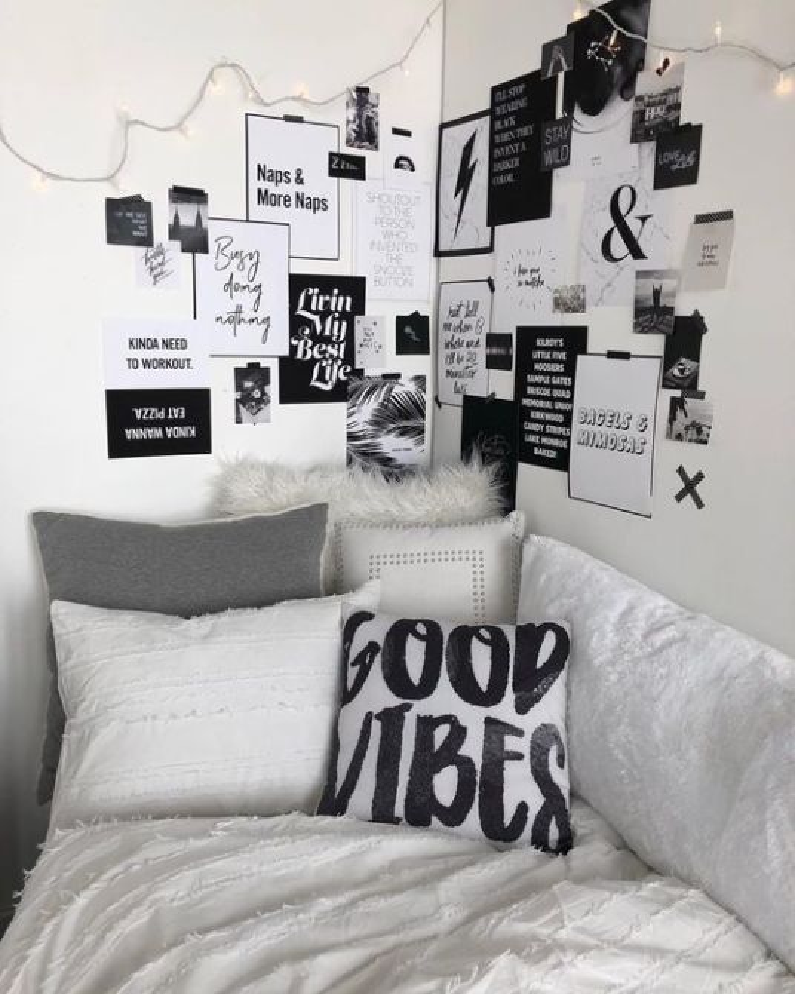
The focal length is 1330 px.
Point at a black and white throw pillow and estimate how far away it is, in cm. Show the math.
Position in the image: (454, 727)
Edges: (344, 680), (567, 778)
Apparent span = sqrt((567 - 344)^2 + (778 - 680)^2) = 244 px
True span: about 45.6 cm
Distance from the camera = focal length * true span / apparent span = 1330 * 45.6 / 244 = 248.6 cm
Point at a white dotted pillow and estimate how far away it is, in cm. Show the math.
Position in the image: (436, 567)
Edges: (334, 558), (518, 574)
Apparent span = sqrt((518 - 334)^2 + (574 - 558)^2) = 185 px
True span: about 40.0 cm
Distance from the camera = focal length * true span / apparent span = 1330 * 40.0 / 185 = 287.6 cm
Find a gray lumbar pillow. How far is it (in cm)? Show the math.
Position in the image: (172, 573)
Edges: (51, 635), (324, 522)
Apparent span = sqrt((324 - 51)^2 + (635 - 522)^2) = 295 px
True span: about 61.7 cm
Distance from the camera = focal length * true span / apparent span = 1330 * 61.7 / 295 = 278.2 cm
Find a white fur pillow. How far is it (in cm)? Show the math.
Position in the image: (359, 491)
Edges: (214, 485), (499, 497)
Apparent span = sqrt((499 - 214)^2 + (497 - 485)^2) = 285 px
True span: about 64.9 cm
Distance from the camera = focal length * true span / apparent span = 1330 * 64.9 / 285 = 302.9 cm
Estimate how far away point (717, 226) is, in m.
2.52
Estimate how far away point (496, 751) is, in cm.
247.5
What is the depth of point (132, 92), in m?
2.86
